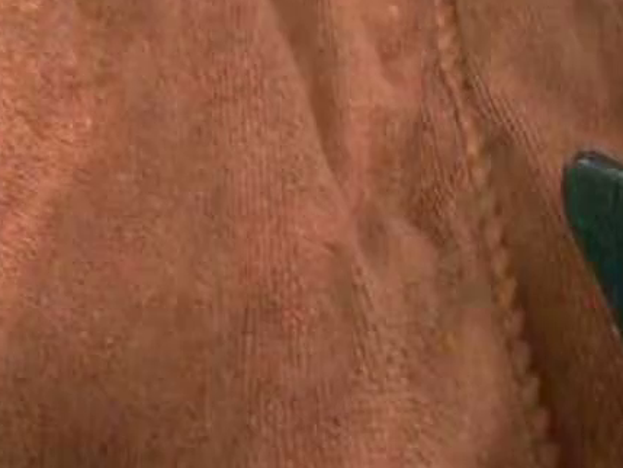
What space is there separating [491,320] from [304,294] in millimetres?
32

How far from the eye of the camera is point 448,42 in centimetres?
15.1

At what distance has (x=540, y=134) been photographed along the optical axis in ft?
0.489

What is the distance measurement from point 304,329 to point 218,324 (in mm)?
15

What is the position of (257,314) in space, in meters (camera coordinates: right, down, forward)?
(-0.010, 0.011, 0.126)

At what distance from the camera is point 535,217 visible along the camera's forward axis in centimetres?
14.0

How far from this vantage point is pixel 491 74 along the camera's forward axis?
15.3 centimetres

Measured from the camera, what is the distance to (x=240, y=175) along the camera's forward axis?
136 mm

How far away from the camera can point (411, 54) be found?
5.93 inches

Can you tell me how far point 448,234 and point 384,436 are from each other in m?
0.032

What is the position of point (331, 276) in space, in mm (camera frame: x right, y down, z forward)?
(3, 6, 128)

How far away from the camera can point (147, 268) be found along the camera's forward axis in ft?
0.418

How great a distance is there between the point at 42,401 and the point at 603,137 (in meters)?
0.117

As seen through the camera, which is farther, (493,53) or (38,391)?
(493,53)

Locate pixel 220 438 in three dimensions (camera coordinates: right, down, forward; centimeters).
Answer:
(-1.5, 2.5, 11.8)

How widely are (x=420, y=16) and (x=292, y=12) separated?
28 mm

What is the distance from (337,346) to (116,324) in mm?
38

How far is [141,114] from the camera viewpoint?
0.457 ft

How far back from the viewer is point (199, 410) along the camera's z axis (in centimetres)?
11.9
